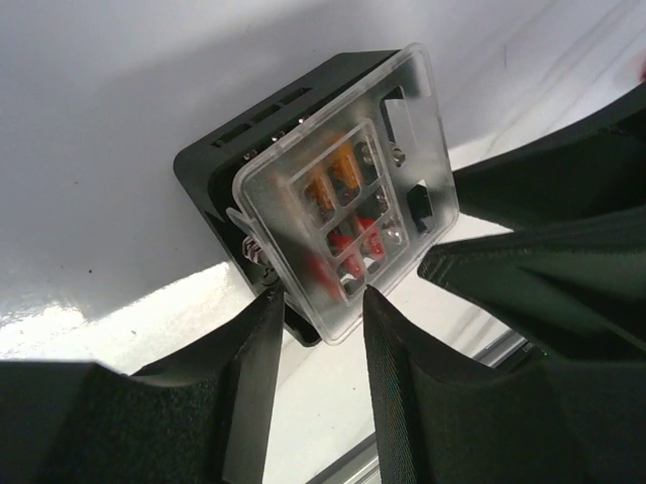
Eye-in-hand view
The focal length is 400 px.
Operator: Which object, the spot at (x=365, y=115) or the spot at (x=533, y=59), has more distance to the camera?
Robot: My answer is the spot at (x=533, y=59).
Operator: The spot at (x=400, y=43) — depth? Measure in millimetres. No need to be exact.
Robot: The spot at (x=400, y=43) sits about 177 mm away.
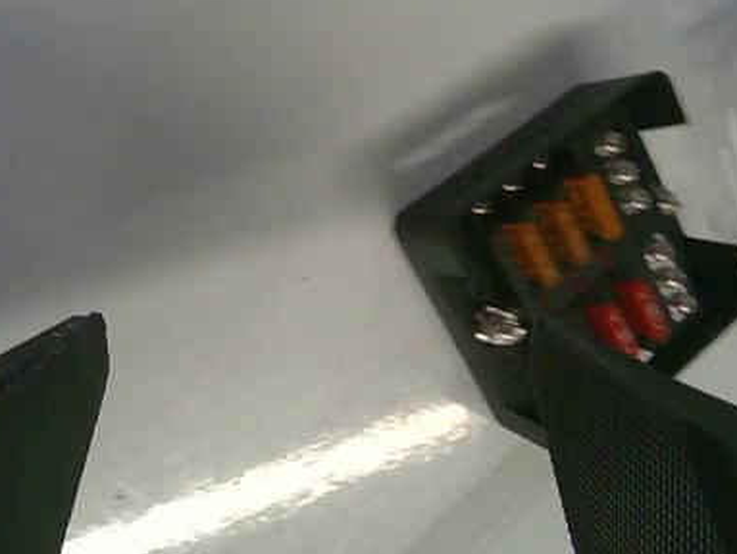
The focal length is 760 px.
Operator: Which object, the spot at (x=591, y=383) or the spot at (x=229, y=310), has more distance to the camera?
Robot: My answer is the spot at (x=229, y=310).
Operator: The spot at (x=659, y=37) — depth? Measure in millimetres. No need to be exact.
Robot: The spot at (x=659, y=37) sits about 261 mm away.
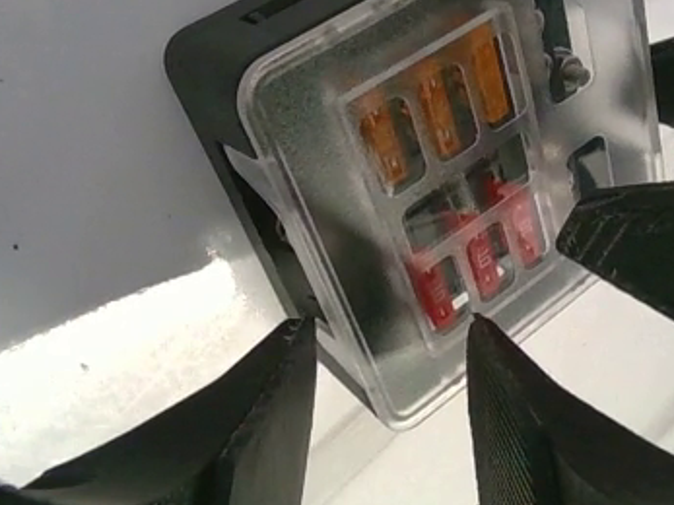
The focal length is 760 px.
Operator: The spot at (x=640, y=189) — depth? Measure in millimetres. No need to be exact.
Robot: The spot at (x=640, y=189) sits about 134 mm away.
